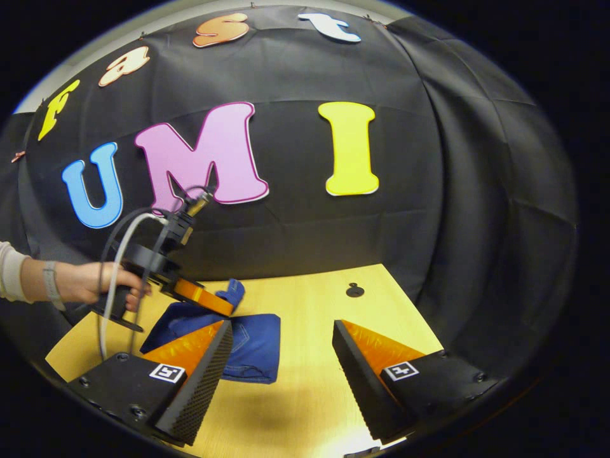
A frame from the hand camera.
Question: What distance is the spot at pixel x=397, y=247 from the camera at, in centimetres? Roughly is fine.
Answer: Its depth is about 62 cm.

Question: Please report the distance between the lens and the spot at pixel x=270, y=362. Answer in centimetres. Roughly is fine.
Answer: Roughly 31 cm from the viewpoint.

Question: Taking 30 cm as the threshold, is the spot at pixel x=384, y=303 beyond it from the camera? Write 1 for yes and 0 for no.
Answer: 1

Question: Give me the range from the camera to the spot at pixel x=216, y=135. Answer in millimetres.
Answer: 435 mm or so.

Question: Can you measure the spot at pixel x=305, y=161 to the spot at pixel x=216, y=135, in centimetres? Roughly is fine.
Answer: Somewhere around 24 cm.

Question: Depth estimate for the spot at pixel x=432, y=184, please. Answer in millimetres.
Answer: About 545 mm.

